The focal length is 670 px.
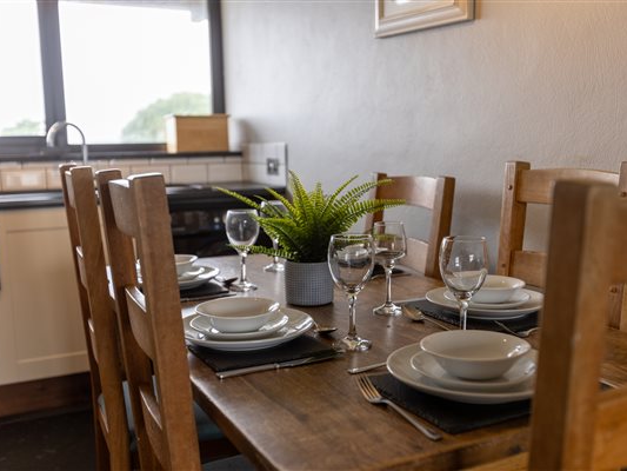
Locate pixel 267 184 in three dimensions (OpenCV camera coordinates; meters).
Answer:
(-0.23, -0.26, 3.40)

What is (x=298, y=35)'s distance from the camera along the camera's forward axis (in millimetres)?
3010

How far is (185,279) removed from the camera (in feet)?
5.39

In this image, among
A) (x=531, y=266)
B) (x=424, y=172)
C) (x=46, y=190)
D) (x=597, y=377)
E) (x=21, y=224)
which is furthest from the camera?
(x=46, y=190)

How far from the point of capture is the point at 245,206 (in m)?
3.02

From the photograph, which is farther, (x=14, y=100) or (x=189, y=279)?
(x=14, y=100)

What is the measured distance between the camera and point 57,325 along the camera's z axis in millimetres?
2799

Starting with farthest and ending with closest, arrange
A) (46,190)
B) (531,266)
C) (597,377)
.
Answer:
(46,190) > (531,266) > (597,377)

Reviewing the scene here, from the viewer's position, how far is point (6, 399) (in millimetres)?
2777

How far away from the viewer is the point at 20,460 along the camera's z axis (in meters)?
2.40

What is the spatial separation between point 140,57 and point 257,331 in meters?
2.85

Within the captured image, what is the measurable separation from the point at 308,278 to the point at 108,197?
0.48 metres

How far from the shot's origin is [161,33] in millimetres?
3696

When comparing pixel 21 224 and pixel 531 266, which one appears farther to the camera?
pixel 21 224

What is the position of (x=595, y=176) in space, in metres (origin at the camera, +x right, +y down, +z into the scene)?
(0.61, -0.13, 1.44)

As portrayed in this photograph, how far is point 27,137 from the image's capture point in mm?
3400

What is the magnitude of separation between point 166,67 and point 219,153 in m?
0.56

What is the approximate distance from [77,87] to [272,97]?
1.05 metres

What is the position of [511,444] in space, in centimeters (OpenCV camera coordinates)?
(24, 25, 80)

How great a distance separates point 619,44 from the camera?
157 centimetres

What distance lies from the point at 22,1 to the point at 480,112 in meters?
2.47

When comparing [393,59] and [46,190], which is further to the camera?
[46,190]

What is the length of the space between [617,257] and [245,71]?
10.7 ft
